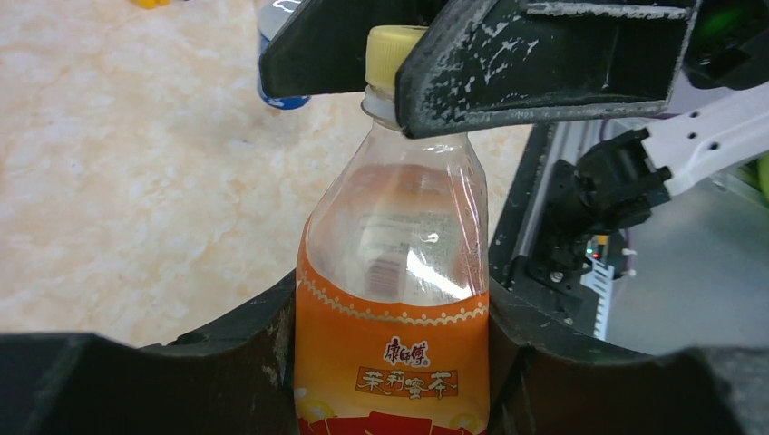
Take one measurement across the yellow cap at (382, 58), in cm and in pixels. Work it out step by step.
True size: about 1.4 cm
Opposite edges: (370, 83), (400, 25)
Apparent size = sqrt((400 - 370)^2 + (83 - 25)^2) = 65 px
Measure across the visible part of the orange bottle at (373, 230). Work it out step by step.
True size: about 4.7 cm
Opposite edges: (305, 230), (486, 230)
Apparent size = 486 - 305 = 181 px
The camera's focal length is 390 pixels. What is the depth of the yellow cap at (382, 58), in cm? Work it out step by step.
Depth = focal length * true size / apparent size = 390 * 1.4 / 65 = 8.4 cm
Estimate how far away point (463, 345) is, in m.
0.092
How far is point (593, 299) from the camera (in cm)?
47.2
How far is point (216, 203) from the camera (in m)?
0.395
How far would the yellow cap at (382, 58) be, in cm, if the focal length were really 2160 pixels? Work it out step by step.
Depth = focal length * true size / apparent size = 2160 * 1.4 / 65 = 46.5 cm
